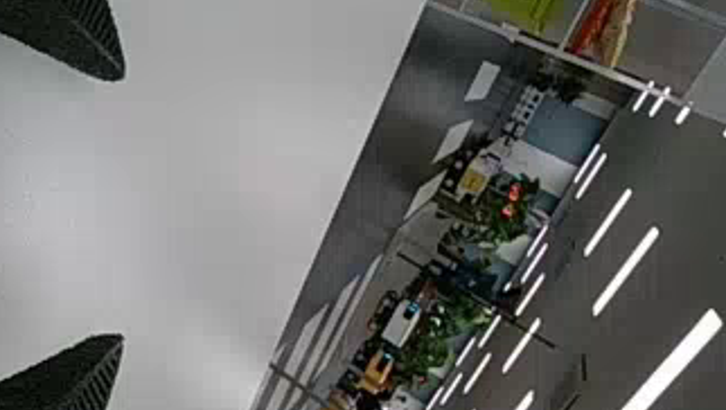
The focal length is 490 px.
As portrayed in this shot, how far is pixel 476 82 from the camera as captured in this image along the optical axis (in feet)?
20.829

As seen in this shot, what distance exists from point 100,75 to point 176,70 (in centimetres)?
7.3

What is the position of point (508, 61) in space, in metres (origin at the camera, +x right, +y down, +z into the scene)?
(2.183, -2.170, 7.603)

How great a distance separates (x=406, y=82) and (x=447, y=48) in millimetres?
830

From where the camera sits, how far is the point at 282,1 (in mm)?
300

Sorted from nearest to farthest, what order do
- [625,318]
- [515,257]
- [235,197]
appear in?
[235,197] < [625,318] < [515,257]

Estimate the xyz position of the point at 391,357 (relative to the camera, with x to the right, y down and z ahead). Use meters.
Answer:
(0.468, 2.614, 8.431)

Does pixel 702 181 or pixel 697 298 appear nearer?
pixel 697 298

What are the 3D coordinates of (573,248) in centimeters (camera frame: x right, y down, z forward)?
(348.0, 73.3, 841.4)

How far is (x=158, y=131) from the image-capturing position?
25.7 centimetres

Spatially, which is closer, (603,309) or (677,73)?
(677,73)

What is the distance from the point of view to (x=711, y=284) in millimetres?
4007

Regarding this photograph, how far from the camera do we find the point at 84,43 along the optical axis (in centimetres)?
15.3

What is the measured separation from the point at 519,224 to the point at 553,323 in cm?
218.8

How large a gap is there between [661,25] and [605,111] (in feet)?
32.096

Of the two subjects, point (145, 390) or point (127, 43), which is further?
point (145, 390)

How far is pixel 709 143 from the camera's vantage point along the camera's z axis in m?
5.701

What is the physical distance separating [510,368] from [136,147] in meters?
8.009

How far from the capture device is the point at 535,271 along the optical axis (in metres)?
8.800

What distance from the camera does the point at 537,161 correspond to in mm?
10002

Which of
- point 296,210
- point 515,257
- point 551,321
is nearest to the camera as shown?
point 296,210

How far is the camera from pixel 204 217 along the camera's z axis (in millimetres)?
345

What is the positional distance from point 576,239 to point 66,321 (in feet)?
30.046
